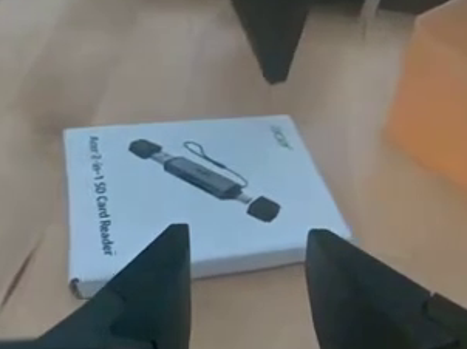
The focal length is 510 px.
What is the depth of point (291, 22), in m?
0.219
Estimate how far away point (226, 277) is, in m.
0.212
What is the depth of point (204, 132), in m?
0.247
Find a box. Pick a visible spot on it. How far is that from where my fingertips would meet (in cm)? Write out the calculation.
Where the fingertips would meet: pixel (260, 267), depth ~ 10.9 cm
Box: pixel (218, 175), depth ~ 22.7 cm
Ahead = object depth - fingertip depth = 22.7 - 10.9 = 11.8 cm
Right of the fingertips ~ -0.7 cm
Down from the fingertips ~ -2.1 cm
Total distance = sqrt(ahead**2 + right**2 + down**2) = sqrt(11.8**2 + (-0.7)**2 + (-2.1)**2) = 12.0 cm
